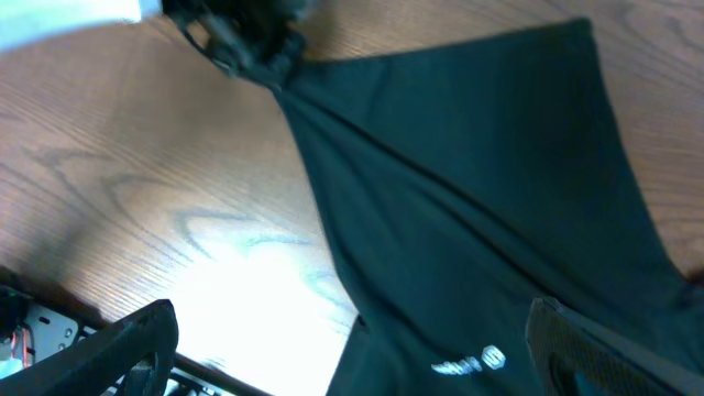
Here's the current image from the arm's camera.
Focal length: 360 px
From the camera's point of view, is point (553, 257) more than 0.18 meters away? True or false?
True.
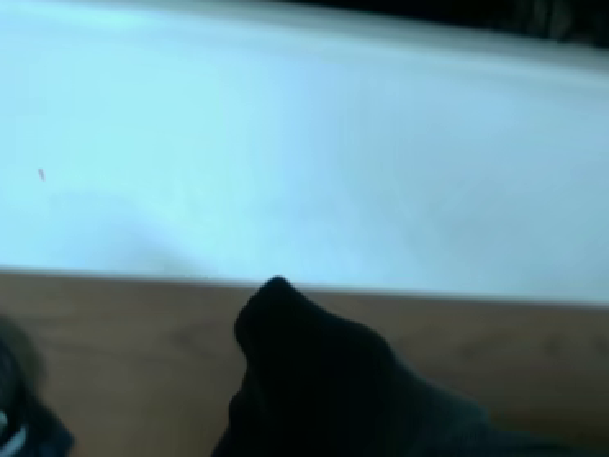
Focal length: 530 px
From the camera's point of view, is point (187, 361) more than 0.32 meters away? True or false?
True.
